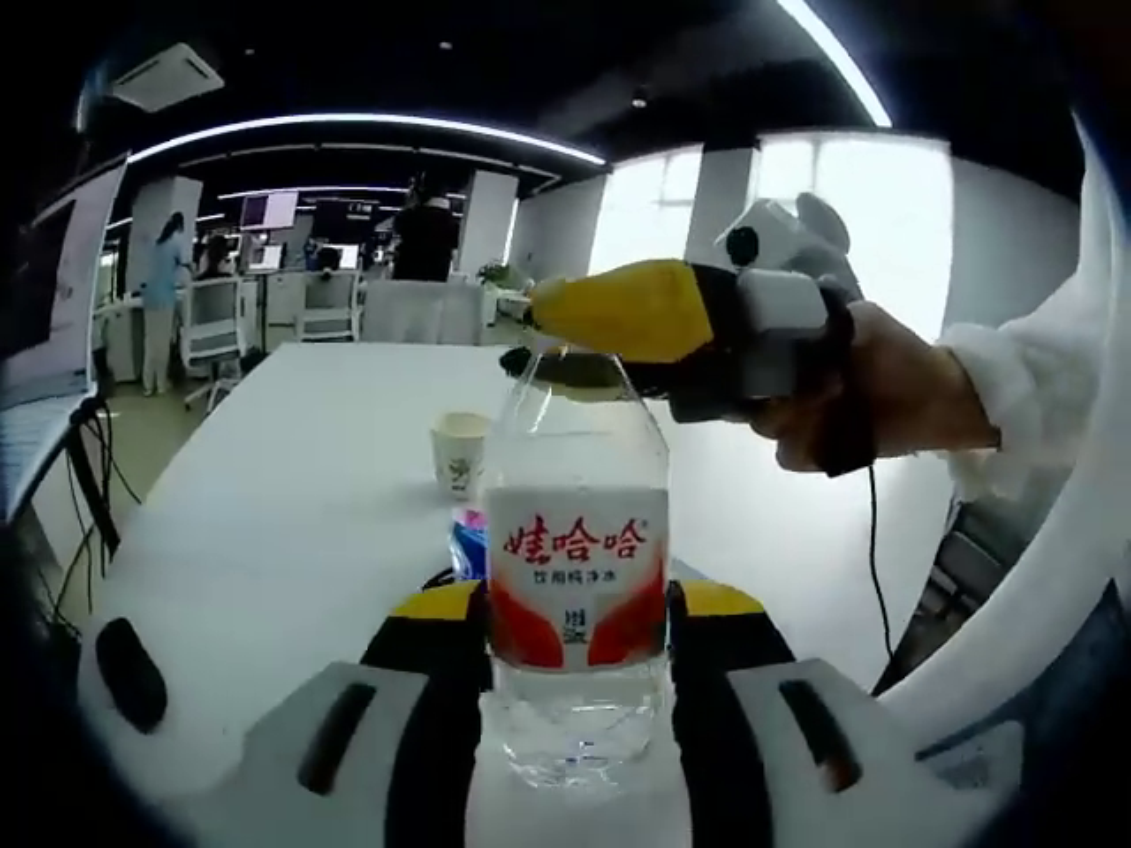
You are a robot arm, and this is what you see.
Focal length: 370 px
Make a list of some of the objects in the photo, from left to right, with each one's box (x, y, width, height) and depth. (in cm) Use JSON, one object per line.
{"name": "white office chair", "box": [297, 270, 64, 73], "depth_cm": 208.8}
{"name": "computer monitor", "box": [311, 200, 69, 44], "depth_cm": 241.8}
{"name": "computer monitor", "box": [327, 244, 34, 26], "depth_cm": 262.7}
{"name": "white office chair", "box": [362, 279, 120, 65], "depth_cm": 111.7}
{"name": "white paper cup", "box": [431, 412, 60, 88], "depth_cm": 35.9}
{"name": "blue plastic packet", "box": [449, 509, 37, 70], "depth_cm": 26.2}
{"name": "green potted plant", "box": [477, 261, 34, 27], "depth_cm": 358.5}

